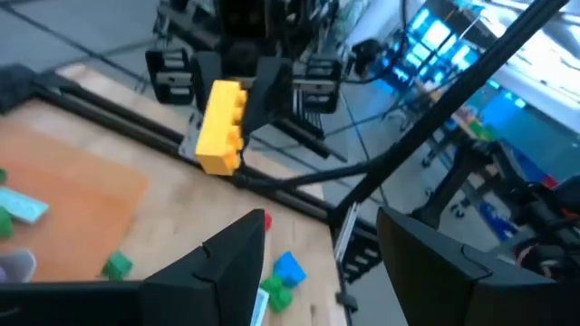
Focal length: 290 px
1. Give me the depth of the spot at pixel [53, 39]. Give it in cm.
200.1 centimetres
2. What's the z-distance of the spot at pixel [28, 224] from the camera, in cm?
40.3 centimetres
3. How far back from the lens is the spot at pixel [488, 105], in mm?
4209 millimetres
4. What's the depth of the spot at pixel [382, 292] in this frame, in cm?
219.1 centimetres
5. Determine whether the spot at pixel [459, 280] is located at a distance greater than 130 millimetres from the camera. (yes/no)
No
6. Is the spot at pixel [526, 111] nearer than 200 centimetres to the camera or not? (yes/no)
No
